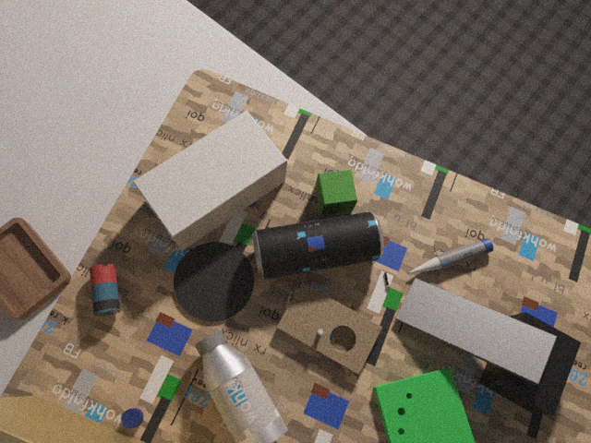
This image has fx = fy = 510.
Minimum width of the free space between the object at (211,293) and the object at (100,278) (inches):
2.2
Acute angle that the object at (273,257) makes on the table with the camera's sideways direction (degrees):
11
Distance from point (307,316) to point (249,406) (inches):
4.3
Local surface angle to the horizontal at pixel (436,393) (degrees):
0
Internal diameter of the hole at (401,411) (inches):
0.3
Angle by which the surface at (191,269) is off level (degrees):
0
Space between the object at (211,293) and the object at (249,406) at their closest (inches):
0.7
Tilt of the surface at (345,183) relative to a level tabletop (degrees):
0
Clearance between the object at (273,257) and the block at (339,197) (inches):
0.5
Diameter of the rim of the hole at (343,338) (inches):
1.1
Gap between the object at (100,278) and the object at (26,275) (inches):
0.9
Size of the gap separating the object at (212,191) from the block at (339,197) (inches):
1.4
